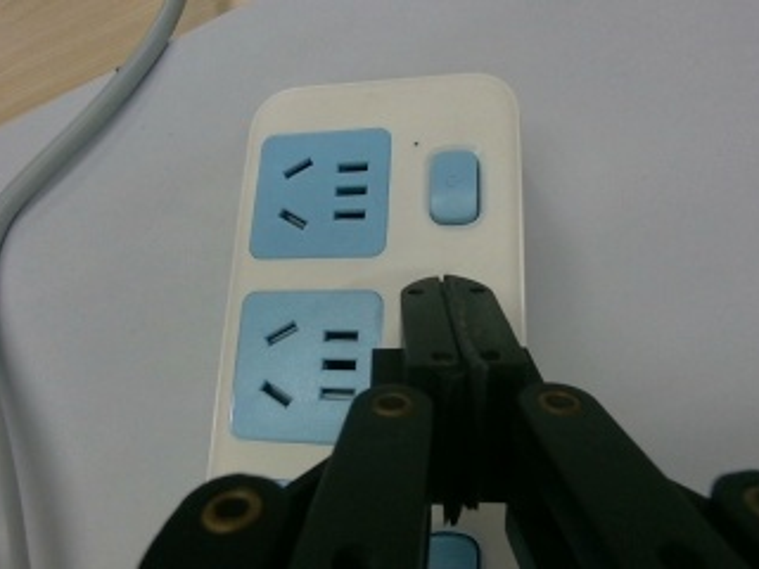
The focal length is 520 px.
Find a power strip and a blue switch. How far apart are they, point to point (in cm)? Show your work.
Power strip: at (380, 200), depth ≈ 12.3 cm
Blue switch: at (454, 186), depth ≈ 11.9 cm
Difference across the image ≈ 1.7 cm
Depth difference = 12.3 − 11.9 = 0.4 cm
Straight-line distance = √(difference across the image² + depth difference²) = √(1.7² + 0.4²) = 1.7 cm
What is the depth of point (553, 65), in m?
0.160
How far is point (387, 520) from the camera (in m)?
0.052
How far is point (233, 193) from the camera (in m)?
0.167
